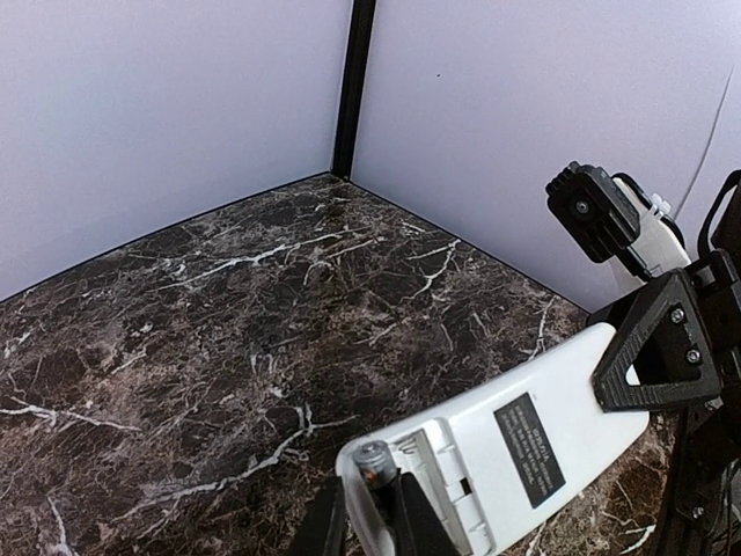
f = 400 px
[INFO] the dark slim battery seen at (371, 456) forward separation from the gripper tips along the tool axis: 0.6 cm
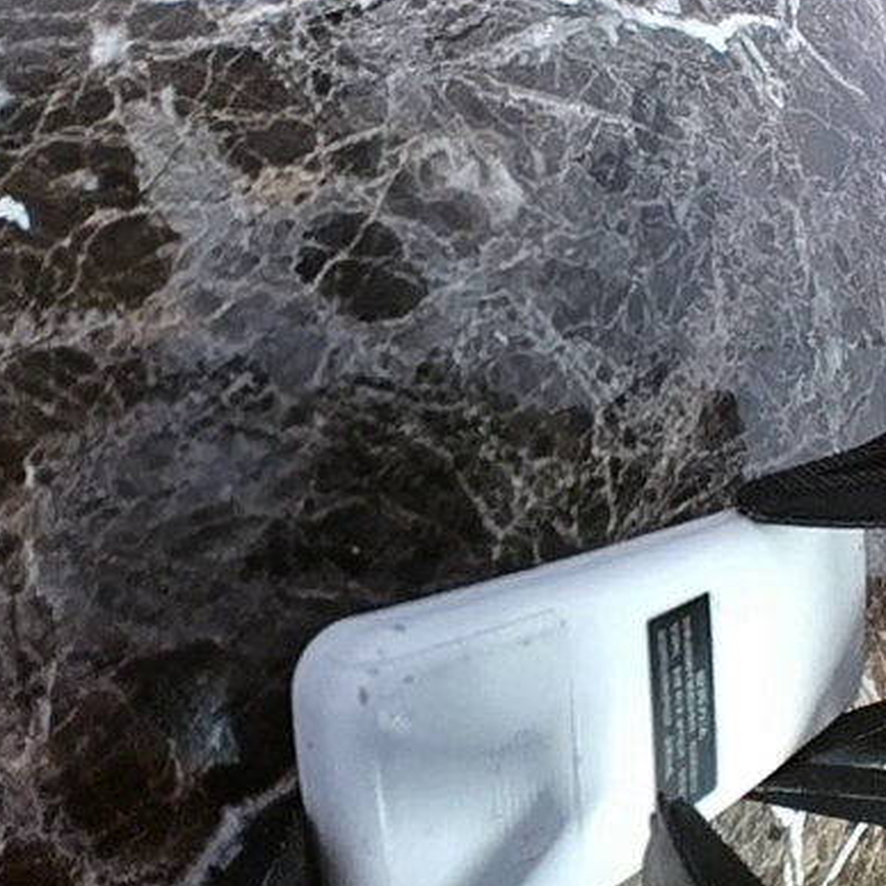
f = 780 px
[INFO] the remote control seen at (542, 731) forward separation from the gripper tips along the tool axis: 1.0 cm
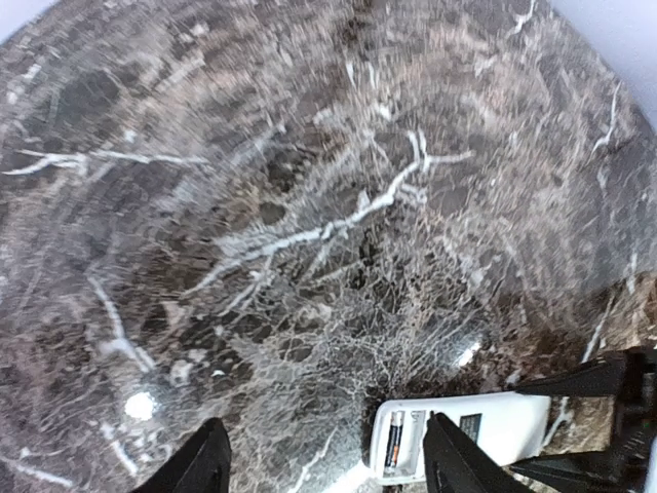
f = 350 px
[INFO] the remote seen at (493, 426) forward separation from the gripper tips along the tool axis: 6.3 cm
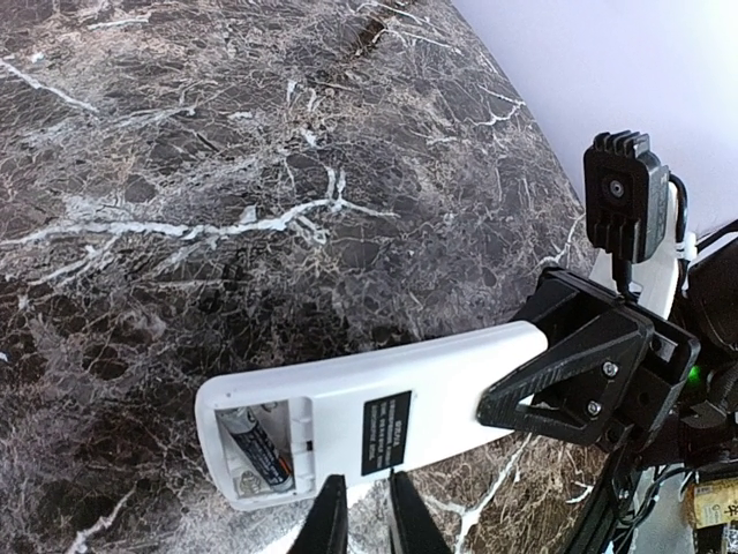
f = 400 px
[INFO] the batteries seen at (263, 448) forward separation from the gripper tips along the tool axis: 2.1 cm
